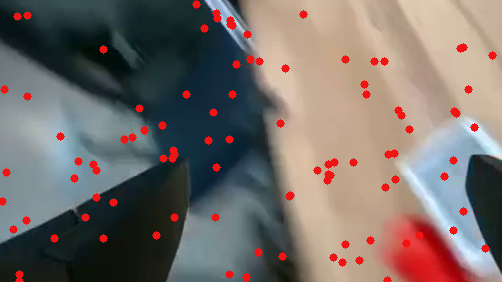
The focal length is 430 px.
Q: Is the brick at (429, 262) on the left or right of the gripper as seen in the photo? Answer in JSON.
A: {"result": "right"}
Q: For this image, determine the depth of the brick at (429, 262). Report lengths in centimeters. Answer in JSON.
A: {"result_cm": 28}
